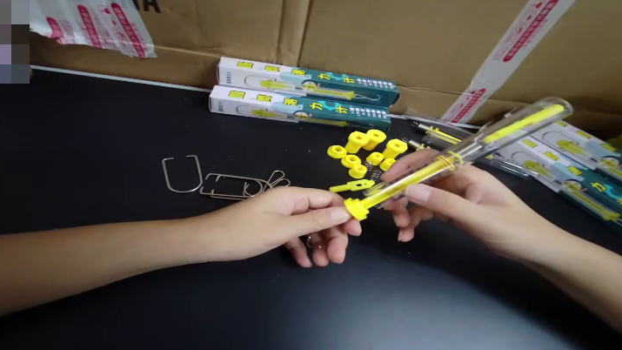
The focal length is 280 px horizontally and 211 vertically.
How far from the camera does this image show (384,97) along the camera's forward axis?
1.164ft

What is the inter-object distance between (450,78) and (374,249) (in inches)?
11.77

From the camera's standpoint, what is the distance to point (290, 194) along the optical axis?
207 millimetres

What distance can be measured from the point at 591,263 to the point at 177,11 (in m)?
0.446

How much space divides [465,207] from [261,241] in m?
0.132

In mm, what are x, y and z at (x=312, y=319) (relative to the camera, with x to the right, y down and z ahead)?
(1, 179, 283)

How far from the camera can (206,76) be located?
0.360 meters

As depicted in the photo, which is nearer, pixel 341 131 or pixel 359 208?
pixel 359 208

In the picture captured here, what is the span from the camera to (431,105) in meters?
0.403

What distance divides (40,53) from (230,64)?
23.0 cm

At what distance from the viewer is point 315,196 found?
21.5cm

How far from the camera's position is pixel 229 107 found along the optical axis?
33.2cm

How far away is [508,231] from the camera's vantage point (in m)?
0.184

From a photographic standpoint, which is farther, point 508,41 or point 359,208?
point 508,41

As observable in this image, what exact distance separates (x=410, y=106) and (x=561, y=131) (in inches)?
7.49

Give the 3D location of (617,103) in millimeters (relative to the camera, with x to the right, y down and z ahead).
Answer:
(429, -132, 392)

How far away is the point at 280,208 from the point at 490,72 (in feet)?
1.156

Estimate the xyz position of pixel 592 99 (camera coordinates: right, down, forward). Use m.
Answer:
(0.389, -0.138, 0.385)

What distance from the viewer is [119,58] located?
0.332 meters

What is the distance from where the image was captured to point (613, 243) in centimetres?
34.3
